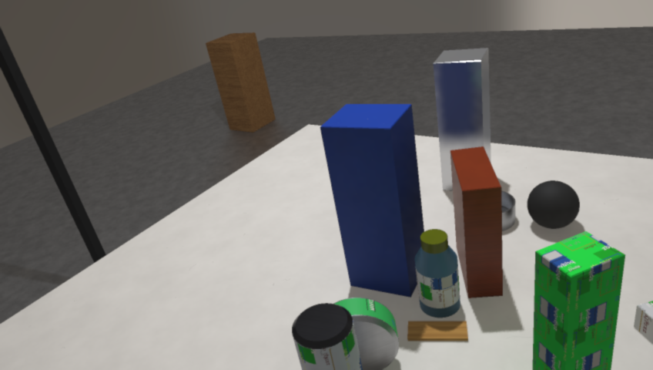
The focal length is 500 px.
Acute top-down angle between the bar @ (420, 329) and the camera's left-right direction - 10 deg
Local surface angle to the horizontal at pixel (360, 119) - 0 deg
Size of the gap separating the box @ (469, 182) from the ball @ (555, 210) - 7 cm
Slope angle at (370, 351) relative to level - 90 deg
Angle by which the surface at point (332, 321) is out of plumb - 90 deg
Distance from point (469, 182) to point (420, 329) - 18 cm
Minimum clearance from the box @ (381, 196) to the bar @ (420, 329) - 5 cm
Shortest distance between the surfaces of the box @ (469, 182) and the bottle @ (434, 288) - 1 cm
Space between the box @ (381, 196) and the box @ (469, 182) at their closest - 4 cm
